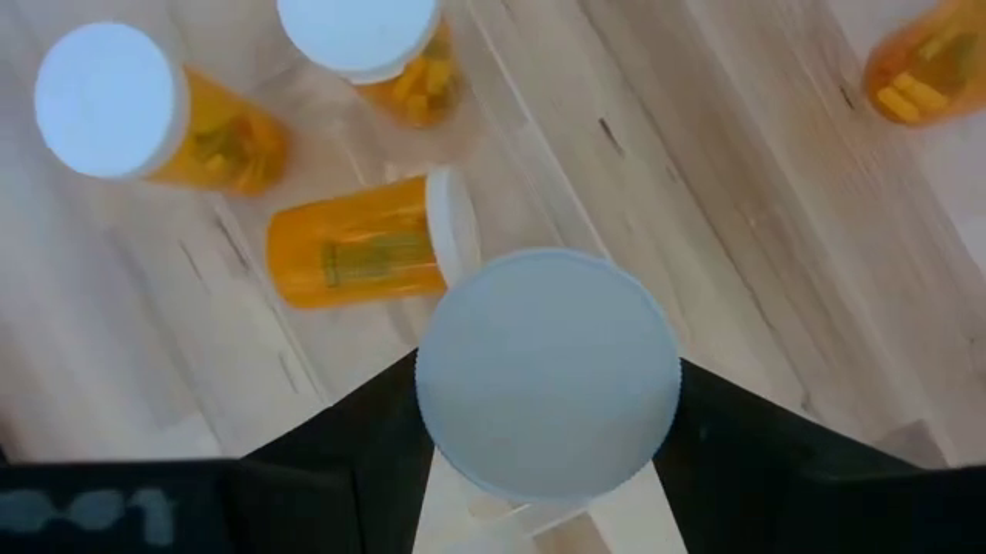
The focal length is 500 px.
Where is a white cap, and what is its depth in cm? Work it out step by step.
Pixel: (111, 86)
Edges: (34, 100), (188, 100)
Size in the image = 188 - 34 = 154 px
Real size ≈ 4.7 cm
Depth = focal length * real size / size in the image = 500 * 4.7 / 154 = 15.3 cm
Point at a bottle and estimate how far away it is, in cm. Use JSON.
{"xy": [139, 120], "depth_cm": 14.4}
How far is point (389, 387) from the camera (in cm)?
8.5
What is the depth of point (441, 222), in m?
0.157
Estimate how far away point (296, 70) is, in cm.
21.1
